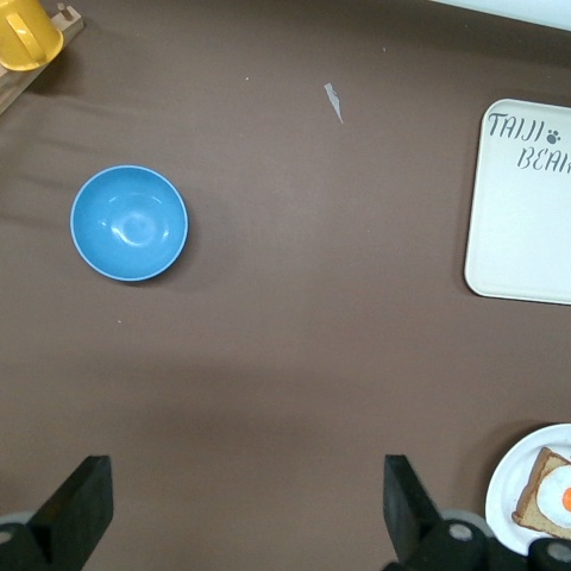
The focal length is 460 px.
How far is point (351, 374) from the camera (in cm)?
61.8
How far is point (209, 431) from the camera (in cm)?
60.8
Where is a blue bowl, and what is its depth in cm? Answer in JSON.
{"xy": [127, 211], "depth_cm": 56.8}
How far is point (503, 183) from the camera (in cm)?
61.7
